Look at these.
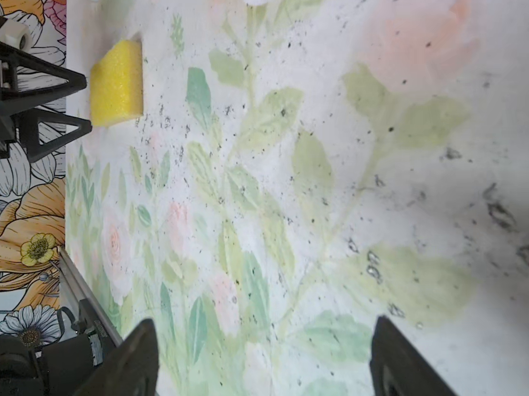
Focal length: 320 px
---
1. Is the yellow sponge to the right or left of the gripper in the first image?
left
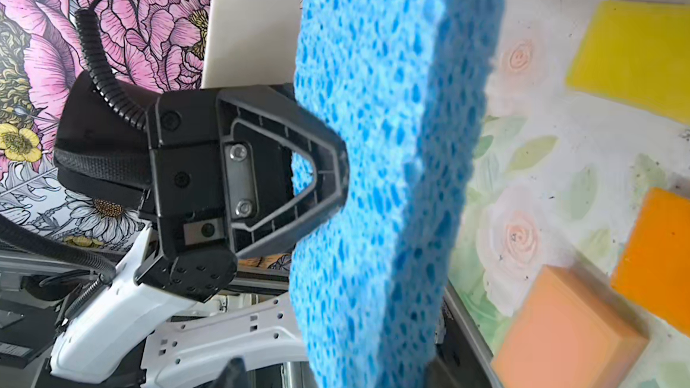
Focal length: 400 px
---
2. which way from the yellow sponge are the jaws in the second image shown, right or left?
left
